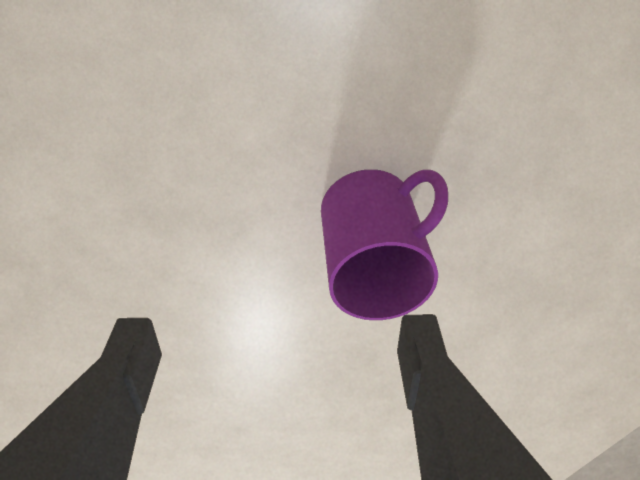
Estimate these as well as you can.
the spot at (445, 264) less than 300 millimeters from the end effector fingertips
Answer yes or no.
No.
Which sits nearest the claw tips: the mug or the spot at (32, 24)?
The mug.
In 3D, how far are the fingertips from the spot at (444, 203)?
Approximately 235 millimeters.
